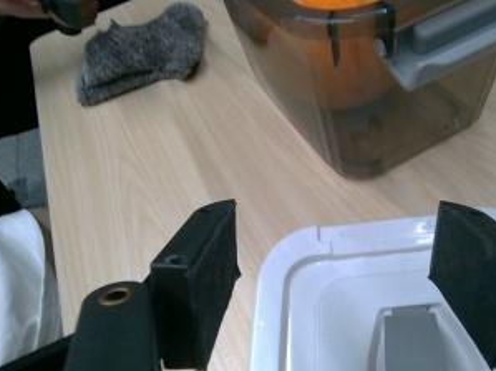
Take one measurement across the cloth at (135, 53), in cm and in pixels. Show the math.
Actual size ≈ 13.5 cm
Edges: (81, 69), (202, 34)
Size in the image = √((202 − 81)² + (69 − 34)²) = 126 px
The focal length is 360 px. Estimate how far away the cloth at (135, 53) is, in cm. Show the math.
Depth = focal length × actual size / size in the image = 360 × 13.5 / 126 = 38.6 cm
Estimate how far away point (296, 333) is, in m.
0.19
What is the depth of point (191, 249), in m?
0.07
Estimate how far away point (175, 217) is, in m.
0.27
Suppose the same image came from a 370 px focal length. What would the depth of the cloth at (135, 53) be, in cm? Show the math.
Depth = focal length × actual size / size in the image = 370 × 13.5 / 126 = 39.6 cm
